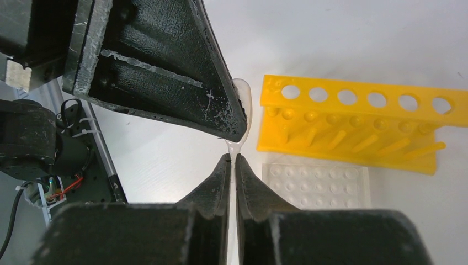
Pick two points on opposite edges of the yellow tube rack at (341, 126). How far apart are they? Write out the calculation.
Real size ≈ 22.3 cm
Edges: (263, 116), (433, 131)
Size in pixels = sqrt((433 - 263)^2 + (131 - 116)^2) = 171 px
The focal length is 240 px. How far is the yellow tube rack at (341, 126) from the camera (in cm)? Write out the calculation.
Depth = focal length * real size / size in pixels = 240 * 22.3 / 171 = 31.3 cm
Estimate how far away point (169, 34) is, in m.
0.10
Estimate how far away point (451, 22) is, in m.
0.37
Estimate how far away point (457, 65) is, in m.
0.35
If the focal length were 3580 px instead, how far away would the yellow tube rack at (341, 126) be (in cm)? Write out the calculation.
Depth = focal length * real size / size in pixels = 3580 * 22.3 / 171 = 466.9 cm
